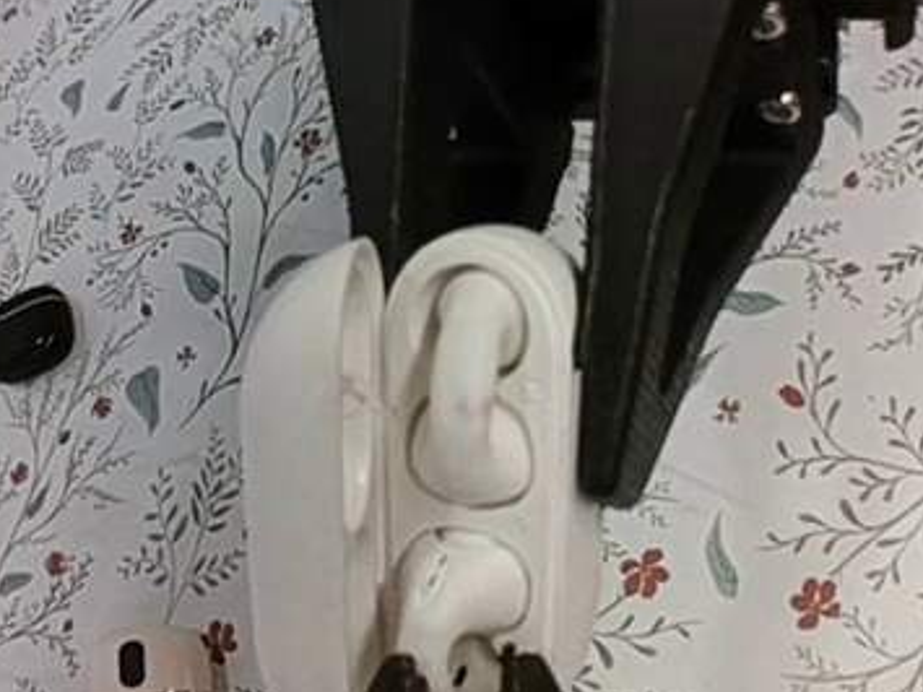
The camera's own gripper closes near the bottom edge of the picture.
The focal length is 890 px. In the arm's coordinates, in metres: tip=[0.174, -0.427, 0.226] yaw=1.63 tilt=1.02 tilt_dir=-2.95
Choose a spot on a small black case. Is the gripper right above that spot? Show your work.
Small black case: at (32, 326)
Spot straight below the gripper: (466, 687)
Offset right in the image ≈ -0.259 m
Offset up in the image ≈ 0.171 m
Image right, in the arm's axes = (cos(yaw), sin(yaw)) = (cos(1.63), sin(1.63)) = (-0.059, 0.998)
Image up, in the arm's axes = (-sin(yaw), cos(yaw)) = (-0.998, -0.059)
Move = offset right × image right + offset up × image up = -0.259 × (-0.059, 0.998) + 0.171 × (-0.998, -0.059) = (-0.155, -0.269) m
New position = tip + move = (0.174, -0.427) + (-0.155, -0.269) = (0.019, -0.696) m
Distance to move = √((-0.155)² + (-0.269)²) = 0.310 m
Lined up (within 0.02 m)? 0.310 ≥ 0.02, so no
